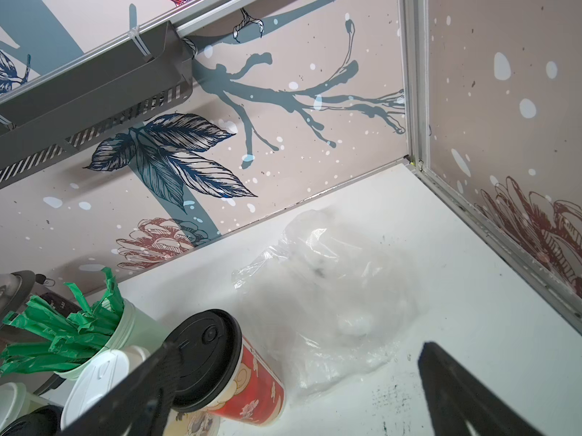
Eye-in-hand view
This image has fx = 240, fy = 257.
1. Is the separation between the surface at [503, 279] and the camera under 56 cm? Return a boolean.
true
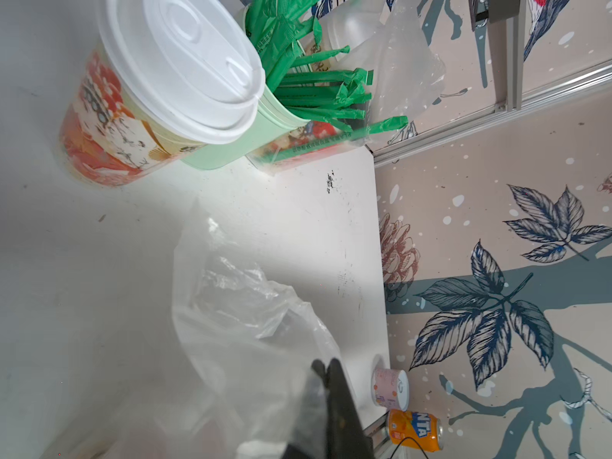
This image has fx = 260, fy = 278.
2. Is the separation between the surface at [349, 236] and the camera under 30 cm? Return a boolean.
false
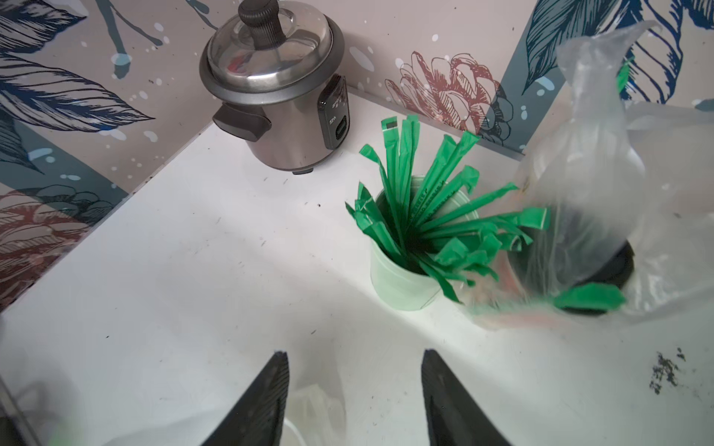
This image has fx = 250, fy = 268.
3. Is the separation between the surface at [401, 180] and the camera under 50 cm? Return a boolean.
true
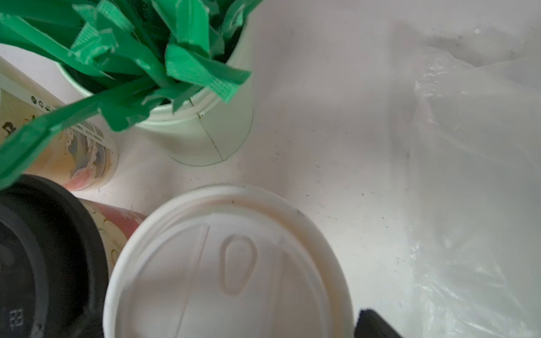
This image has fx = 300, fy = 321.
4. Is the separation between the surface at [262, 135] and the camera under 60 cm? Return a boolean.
true
